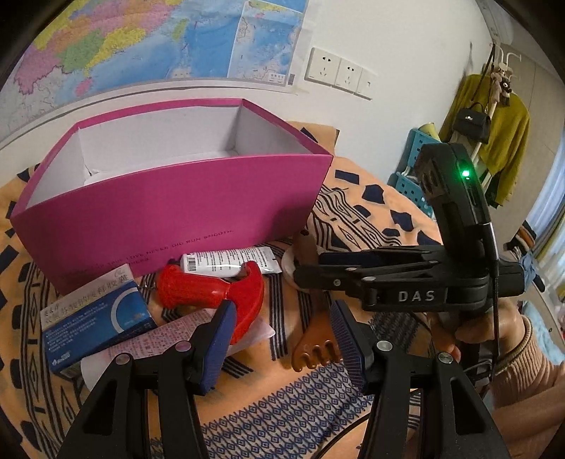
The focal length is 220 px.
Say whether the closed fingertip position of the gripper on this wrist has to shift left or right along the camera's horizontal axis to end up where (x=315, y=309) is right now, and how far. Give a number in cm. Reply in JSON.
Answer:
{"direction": "right", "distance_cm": 2.8}

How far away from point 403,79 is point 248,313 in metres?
0.802

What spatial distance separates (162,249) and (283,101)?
0.411 meters

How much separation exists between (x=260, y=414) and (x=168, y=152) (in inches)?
15.10

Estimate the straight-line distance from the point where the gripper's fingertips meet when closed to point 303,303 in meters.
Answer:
0.069

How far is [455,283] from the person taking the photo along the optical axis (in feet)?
0.298

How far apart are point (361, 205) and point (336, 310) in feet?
0.929

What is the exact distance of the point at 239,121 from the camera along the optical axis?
332mm

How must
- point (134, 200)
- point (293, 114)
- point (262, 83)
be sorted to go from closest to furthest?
point (134, 200) → point (262, 83) → point (293, 114)

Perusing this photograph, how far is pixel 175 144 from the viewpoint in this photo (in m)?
0.306

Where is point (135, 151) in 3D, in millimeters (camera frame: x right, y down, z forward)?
(-243, -159, 271)

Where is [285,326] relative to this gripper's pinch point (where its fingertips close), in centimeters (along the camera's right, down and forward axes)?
(0.2, 3.1, 4.4)

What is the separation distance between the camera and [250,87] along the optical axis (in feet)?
1.120

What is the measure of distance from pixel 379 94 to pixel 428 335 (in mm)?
648

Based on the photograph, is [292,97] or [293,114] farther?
[293,114]

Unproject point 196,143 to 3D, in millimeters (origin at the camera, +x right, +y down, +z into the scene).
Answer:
(-153, -184, 326)

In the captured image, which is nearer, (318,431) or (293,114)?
(318,431)

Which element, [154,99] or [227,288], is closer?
[227,288]

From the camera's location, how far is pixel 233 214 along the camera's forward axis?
183 millimetres

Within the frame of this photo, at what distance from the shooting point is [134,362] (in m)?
0.061

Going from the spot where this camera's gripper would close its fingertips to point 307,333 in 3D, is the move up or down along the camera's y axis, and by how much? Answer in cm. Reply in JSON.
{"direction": "down", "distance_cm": 3.3}

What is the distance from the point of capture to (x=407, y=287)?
0.346 ft

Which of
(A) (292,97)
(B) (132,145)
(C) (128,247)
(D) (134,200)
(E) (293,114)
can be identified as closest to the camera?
(D) (134,200)

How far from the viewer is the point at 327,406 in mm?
129

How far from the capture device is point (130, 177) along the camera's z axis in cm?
10.7

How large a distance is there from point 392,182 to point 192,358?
0.994 metres

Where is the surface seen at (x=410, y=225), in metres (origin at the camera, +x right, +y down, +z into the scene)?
(0.228, -0.042, 0.343)
